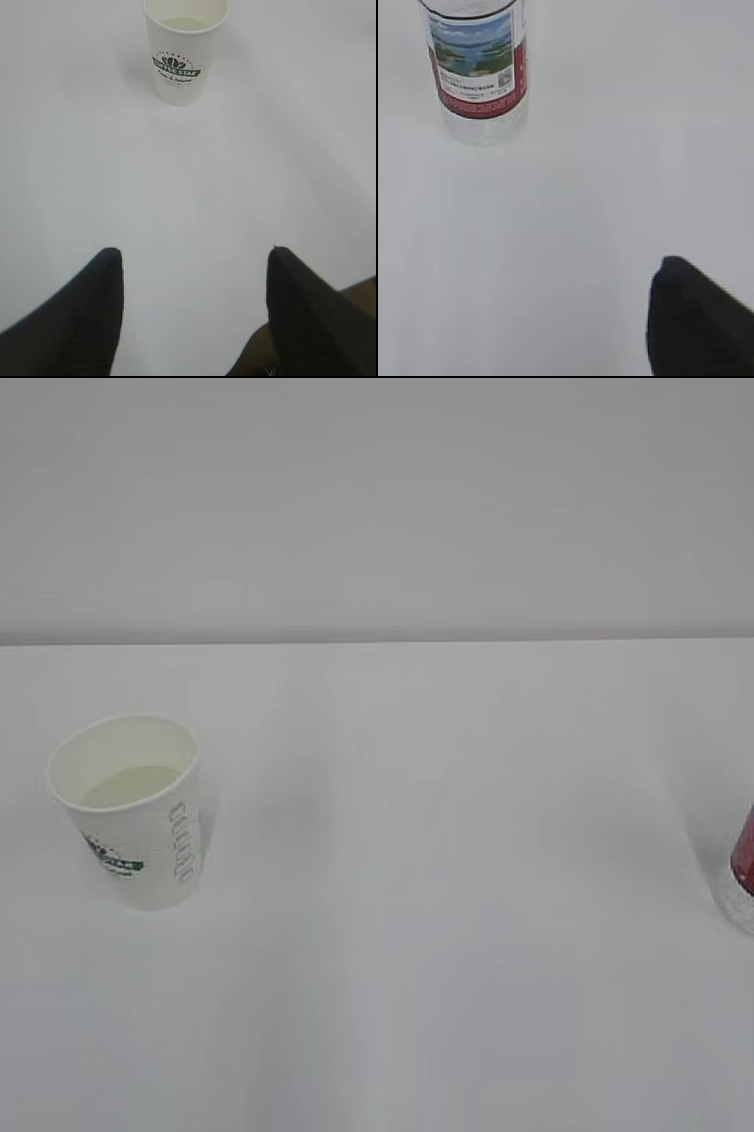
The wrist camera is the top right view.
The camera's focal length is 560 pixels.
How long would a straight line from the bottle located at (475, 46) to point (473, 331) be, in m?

0.163 m

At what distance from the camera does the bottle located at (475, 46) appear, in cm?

The bottle located at (475, 46) sits about 31.3 cm away.

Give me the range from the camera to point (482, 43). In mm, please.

312 mm, roughly.

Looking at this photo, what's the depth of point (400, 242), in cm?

Close to 35.2 cm.

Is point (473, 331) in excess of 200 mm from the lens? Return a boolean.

True

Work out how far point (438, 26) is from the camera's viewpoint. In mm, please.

It's roughly 305 mm from the lens.

